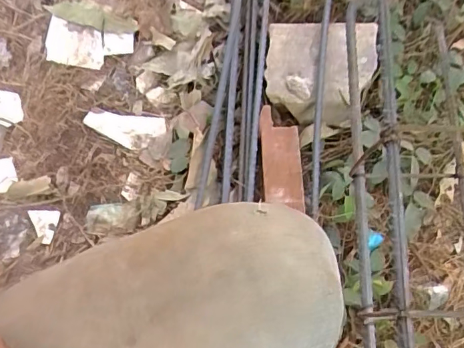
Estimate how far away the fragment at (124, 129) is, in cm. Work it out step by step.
Endpoints: (83, 122), (166, 132)
True size ≈ 12.4 cm
Size in the image = sqrt((166 - 83)^2 + (132 - 122)^2) = 84 px
Focal length ≈ 480 px
Depth = focal length * true size / size in the image = 480 * 12.4 / 84 = 70.9 cm
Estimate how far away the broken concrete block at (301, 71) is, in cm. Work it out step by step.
Endpoints: (264, 71), (375, 71)
True size ≈ 16.7 cm
Size in the image = 375 - 264 = 111 px
Depth = focal length * true size / size in the image = 480 * 16.7 / 111 = 72.2 cm
